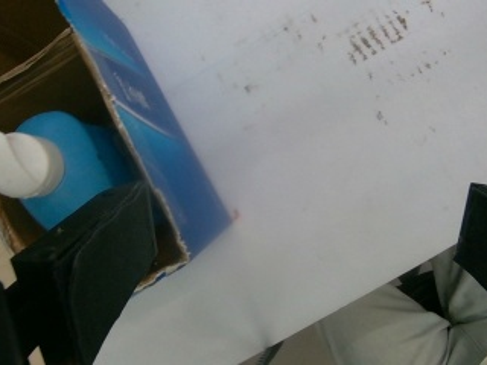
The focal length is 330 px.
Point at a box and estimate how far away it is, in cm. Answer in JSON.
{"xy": [35, 69], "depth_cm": 20.1}
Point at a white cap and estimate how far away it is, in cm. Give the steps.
Position in the image: (22, 163)
Edges: (19, 133), (19, 196)
Size in the image = 196 − 133 = 63 px
Physical size ≈ 3.2 cm
Depth = focal length × physical size / size in the image = 330 × 3.2 / 63 = 16.8 cm
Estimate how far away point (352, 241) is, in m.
0.357
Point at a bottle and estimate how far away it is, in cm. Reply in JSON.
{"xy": [54, 163], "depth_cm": 17.2}
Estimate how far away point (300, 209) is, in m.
0.356
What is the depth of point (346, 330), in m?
0.490
